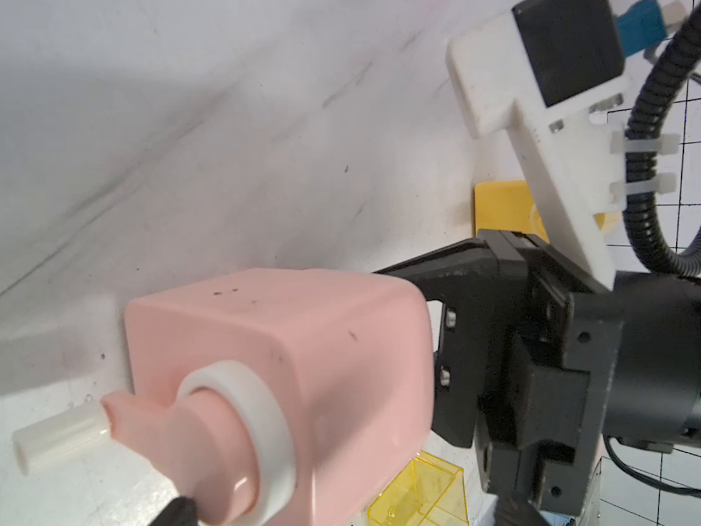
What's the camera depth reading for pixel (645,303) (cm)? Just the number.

15.0

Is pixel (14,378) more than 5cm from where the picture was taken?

yes

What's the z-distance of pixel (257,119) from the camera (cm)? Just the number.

16.9

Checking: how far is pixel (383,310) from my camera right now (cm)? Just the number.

11.5

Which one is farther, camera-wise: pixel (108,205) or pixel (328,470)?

pixel (108,205)

